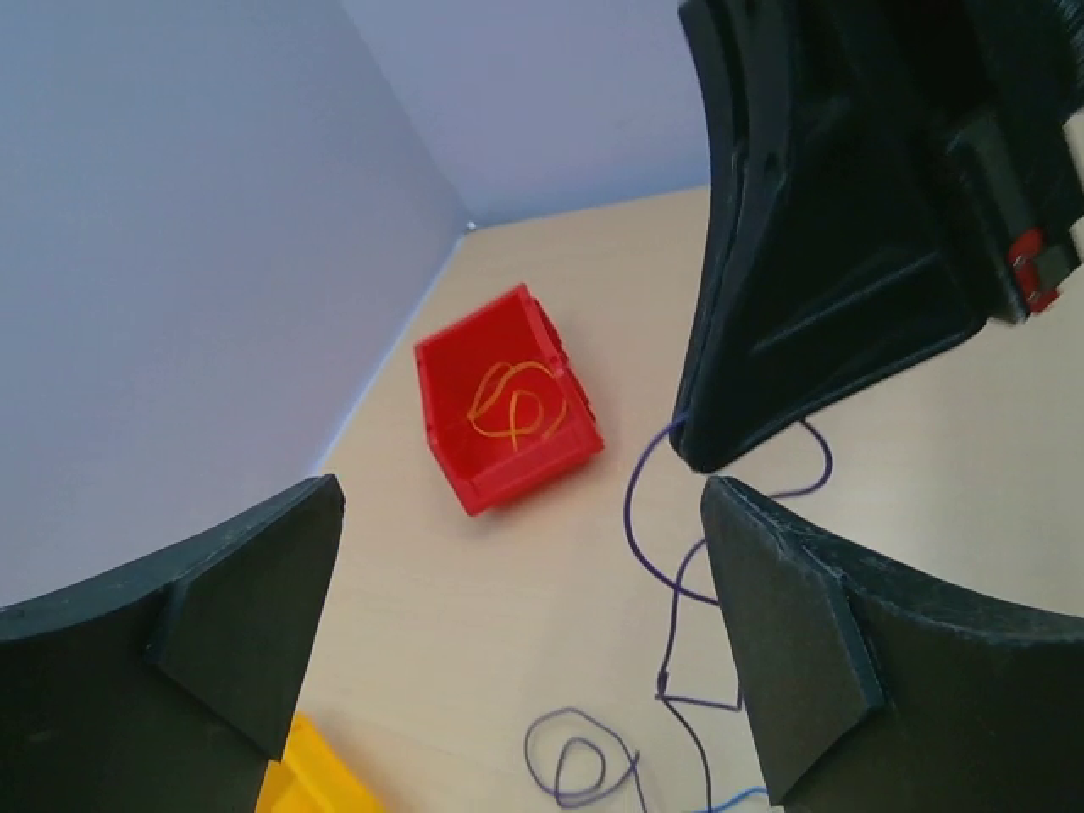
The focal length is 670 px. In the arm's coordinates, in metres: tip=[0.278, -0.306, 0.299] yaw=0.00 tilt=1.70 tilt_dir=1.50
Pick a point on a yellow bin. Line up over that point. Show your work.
Yellow bin: at (310, 779)
Where the gripper would land: below the picture
Offset right in the picture ≈ -0.272 m
Offset up in the picture ≈ 0.048 m
Picture right, in the arm's axes = (cos(yaw), sin(yaw)) = (cos(0.00), sin(0.00)) = (1.000, 0.000)
Picture up, in the arm's axes = (-sin(yaw), cos(yaw)) = (0.000, 1.000)
Move = offset right × picture right + offset up × picture up = -0.272 × (1.000, 0.000) + 0.048 × (0.000, 1.000) = (-0.272, 0.048) m
Goal = tip + move = (0.278, -0.306) + (-0.272, 0.048) = (0.006, -0.258) m
Length of the move = √((-0.272)² + 0.048²) = 0.276 m
Already lined up (within 0.02 m)? 0.276 ≥ 0.02, so no
